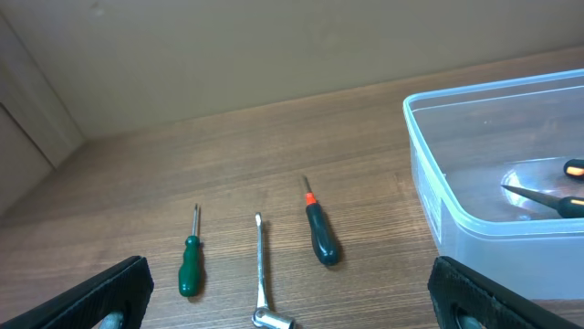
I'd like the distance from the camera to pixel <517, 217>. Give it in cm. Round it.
28 cm or so.
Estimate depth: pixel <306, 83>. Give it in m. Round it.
Depth: 0.59 m.
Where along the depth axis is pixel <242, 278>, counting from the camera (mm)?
About 288 mm.
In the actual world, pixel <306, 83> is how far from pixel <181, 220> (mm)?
roughly 355 mm
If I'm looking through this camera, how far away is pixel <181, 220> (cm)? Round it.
The camera is 37 cm from pixel <181, 220>.
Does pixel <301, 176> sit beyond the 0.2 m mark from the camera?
Yes.
